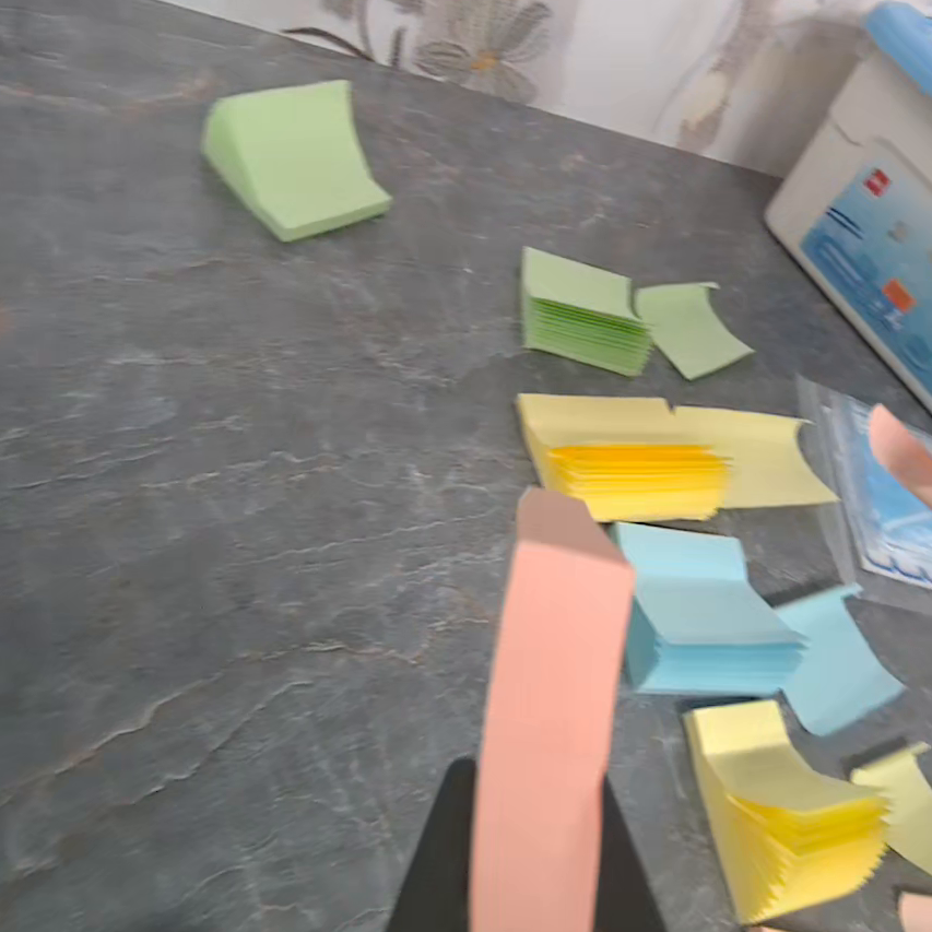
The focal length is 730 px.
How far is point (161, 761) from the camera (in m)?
0.241
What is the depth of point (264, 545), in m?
0.297
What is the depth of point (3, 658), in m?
0.239
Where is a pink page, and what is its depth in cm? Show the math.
Position in the image: (509, 879)
Endpoints: (477, 766), (602, 779)
Span in pixels = sqrt((602 - 477)**2 + (779 - 766)**2) = 126 px
Physical span ~ 1.1 cm
Distance = focal length * physical span / span in pixels = 730 * 1.1 / 126 = 6.4 cm
